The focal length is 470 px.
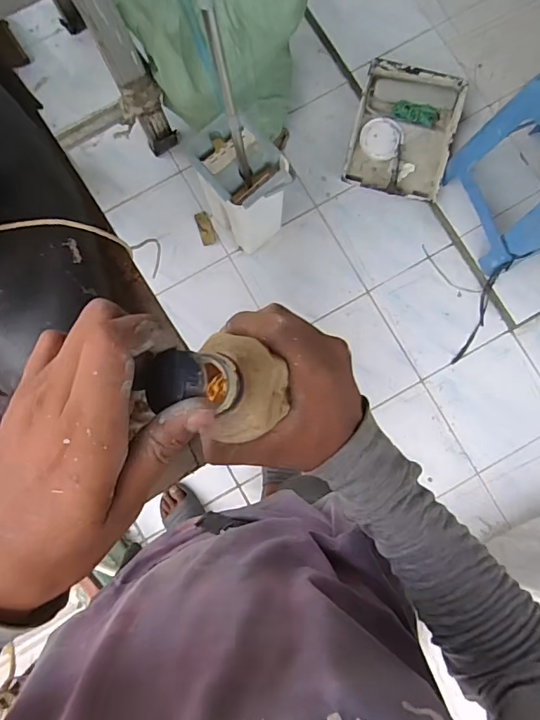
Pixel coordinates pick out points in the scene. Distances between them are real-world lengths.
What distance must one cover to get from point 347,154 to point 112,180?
27.81 inches

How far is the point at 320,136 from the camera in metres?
1.456

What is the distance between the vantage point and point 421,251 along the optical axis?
1417mm

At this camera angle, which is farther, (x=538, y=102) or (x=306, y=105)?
(x=306, y=105)

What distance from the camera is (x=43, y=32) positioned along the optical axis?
4.895ft

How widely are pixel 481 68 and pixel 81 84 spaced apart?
4.172ft

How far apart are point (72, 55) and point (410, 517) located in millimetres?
1800

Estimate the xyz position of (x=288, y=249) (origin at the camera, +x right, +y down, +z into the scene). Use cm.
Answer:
(5.4, -31.7, 136.6)

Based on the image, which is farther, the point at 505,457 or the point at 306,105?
the point at 306,105

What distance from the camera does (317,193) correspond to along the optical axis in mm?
1455

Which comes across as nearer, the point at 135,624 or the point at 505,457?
the point at 135,624

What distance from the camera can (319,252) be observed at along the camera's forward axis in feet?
4.494

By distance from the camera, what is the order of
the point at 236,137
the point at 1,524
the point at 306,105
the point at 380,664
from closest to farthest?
the point at 1,524 → the point at 380,664 → the point at 236,137 → the point at 306,105

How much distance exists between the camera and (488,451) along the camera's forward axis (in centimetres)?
133.1

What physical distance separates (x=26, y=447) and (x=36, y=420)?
12mm

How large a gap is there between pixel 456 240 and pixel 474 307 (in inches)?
7.97

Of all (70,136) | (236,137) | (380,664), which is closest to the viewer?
(380,664)

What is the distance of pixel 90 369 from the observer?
18.4cm

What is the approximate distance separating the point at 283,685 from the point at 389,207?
1336 millimetres

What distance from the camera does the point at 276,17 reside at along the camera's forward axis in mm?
1138

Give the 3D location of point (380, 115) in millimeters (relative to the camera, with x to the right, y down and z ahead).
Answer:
(325, -716, 1392)

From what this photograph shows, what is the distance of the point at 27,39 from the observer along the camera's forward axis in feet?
4.872

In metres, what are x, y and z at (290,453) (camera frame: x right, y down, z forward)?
(0.013, 0.061, 0.308)
